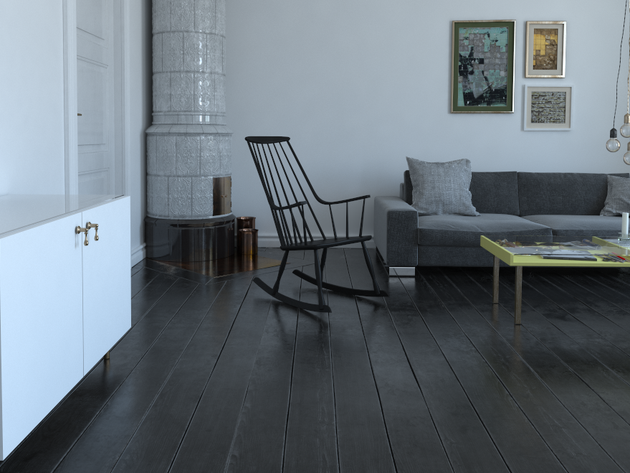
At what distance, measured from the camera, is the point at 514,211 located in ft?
17.2

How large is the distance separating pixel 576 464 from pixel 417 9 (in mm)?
4292

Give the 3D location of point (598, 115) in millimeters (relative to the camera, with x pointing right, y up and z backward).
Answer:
(2518, 1076, -5544)

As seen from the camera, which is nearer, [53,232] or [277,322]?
[53,232]

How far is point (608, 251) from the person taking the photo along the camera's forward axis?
9.41 m

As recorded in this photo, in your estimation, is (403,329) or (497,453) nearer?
(497,453)

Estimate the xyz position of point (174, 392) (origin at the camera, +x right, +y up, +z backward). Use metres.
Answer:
(-0.55, -0.61, -2.57)

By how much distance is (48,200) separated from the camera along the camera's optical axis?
6695mm

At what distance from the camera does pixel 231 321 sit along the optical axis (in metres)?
3.51

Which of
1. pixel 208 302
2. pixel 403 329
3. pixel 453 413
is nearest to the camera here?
pixel 453 413

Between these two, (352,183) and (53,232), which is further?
(352,183)

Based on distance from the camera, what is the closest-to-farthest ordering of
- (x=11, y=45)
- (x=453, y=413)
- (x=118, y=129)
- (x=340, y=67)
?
(x=453, y=413) → (x=11, y=45) → (x=118, y=129) → (x=340, y=67)

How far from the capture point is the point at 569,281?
4.52 meters

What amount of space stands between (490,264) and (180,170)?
2454 millimetres

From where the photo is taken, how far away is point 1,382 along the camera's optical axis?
69.6 inches

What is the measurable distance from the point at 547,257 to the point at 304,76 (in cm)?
289

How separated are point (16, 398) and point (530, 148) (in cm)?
482

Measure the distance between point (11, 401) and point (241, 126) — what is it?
4.01 metres

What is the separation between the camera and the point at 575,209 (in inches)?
206

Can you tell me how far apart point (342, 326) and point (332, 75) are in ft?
9.21

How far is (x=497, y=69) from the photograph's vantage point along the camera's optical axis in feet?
18.0

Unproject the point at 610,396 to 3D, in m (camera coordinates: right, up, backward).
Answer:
(1.16, -0.62, -2.56)

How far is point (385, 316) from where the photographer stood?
11.9ft
